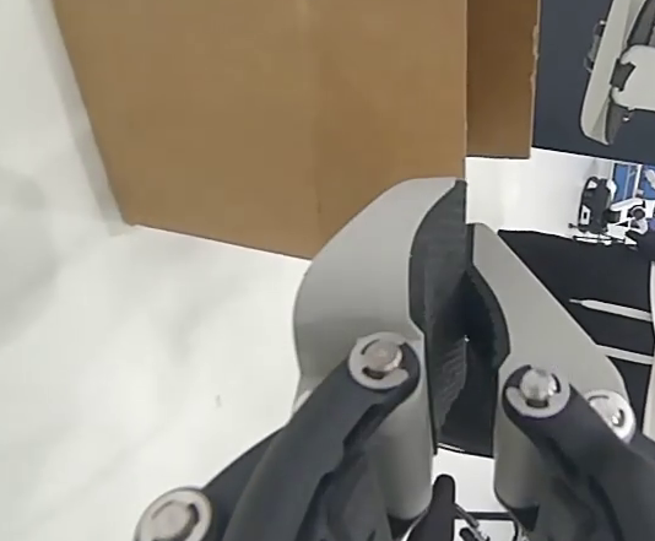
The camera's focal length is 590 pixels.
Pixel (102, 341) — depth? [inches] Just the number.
8.5
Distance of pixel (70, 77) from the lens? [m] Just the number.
0.186
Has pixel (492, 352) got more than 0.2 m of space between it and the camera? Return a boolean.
False
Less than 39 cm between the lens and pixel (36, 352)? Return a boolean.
True
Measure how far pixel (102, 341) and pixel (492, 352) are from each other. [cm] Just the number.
15.4
